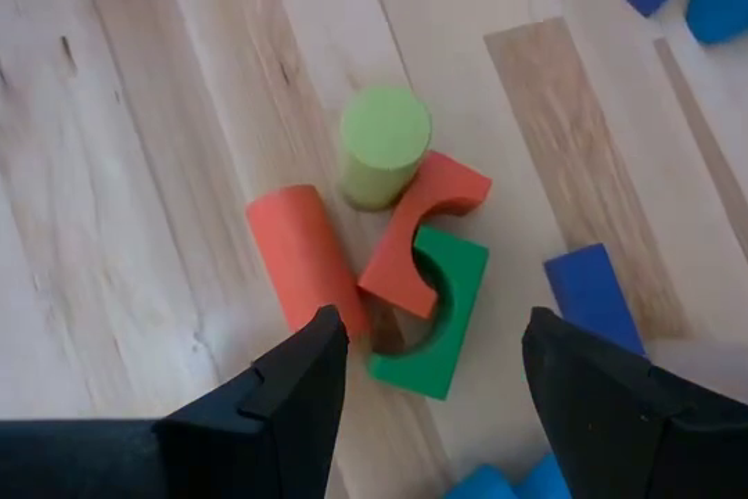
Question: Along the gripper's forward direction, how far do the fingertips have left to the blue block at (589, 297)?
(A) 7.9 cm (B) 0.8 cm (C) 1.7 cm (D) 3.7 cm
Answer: (A) 7.9 cm

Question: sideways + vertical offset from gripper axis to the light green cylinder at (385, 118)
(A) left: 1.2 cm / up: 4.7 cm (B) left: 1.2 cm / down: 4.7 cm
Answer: (A) left: 1.2 cm / up: 4.7 cm

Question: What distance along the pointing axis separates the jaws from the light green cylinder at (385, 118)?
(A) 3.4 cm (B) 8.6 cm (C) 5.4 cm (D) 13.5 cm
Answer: (C) 5.4 cm

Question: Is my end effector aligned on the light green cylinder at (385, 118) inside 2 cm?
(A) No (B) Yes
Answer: (A) No

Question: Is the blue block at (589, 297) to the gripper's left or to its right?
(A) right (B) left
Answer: (A) right

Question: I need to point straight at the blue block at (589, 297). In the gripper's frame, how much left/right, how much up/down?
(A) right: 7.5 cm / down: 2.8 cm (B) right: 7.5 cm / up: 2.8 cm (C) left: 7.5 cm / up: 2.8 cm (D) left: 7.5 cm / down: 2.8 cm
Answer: (A) right: 7.5 cm / down: 2.8 cm

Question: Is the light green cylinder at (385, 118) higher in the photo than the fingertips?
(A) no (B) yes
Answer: (B) yes

